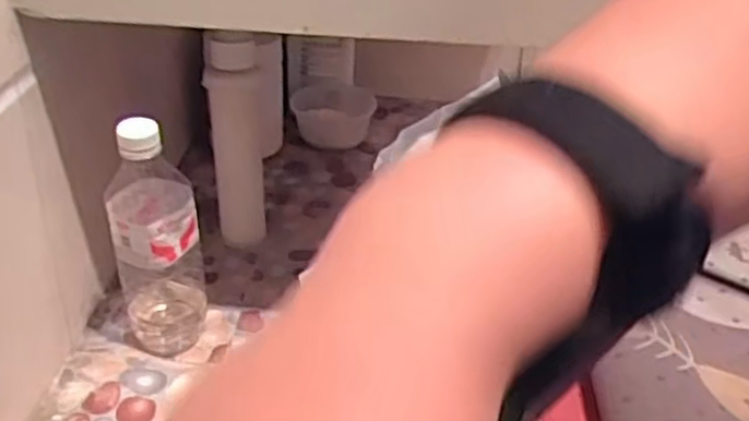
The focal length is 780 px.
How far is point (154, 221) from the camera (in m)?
0.653
